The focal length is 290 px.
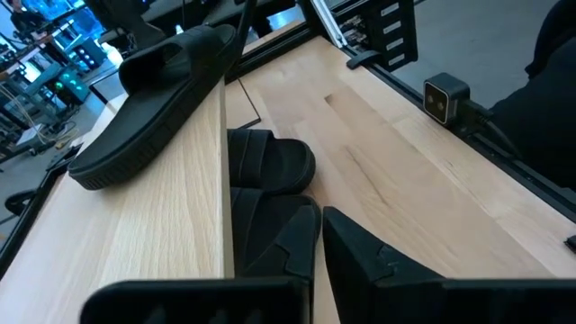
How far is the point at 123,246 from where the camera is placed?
0.199 m

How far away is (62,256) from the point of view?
21.8cm

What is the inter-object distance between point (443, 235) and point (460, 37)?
6.602 feet

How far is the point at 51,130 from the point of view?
4.056 metres

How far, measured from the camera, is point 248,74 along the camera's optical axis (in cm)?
68.9

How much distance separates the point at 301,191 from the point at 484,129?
8.43 inches

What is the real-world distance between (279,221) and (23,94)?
204.49 inches

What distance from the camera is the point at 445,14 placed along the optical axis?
2.082 m

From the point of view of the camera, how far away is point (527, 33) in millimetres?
1610

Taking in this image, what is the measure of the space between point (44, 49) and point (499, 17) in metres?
5.417

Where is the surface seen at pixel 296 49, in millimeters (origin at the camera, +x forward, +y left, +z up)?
(684, -14, 272)

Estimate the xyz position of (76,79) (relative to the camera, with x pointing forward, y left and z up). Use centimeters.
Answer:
(434.8, 323.6, 129.6)

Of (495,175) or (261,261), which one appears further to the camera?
(495,175)

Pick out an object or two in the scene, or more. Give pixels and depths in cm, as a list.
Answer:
- top slide [154, 99]: 29.1 cm
- pair tucked underneath [269, 162]: 38.7 cm

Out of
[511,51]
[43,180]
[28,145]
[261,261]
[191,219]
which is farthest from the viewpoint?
[28,145]

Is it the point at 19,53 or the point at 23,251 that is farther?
the point at 19,53

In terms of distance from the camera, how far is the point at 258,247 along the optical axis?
306mm

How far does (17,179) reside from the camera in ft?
10.916
